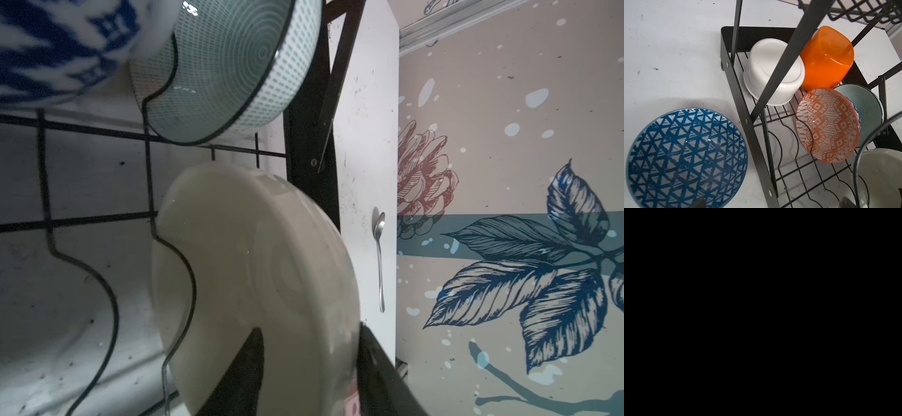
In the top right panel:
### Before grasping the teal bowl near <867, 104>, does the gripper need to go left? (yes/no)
no

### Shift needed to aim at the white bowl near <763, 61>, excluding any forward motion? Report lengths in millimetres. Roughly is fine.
left: 11 mm; up: 68 mm

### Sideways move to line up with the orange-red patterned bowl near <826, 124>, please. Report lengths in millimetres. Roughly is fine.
right: 107 mm

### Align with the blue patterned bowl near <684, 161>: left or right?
left

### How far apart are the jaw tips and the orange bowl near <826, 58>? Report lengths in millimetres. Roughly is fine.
243 mm

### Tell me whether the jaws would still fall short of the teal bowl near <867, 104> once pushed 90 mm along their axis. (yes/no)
yes

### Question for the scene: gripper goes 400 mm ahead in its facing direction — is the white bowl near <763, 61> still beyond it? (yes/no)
no

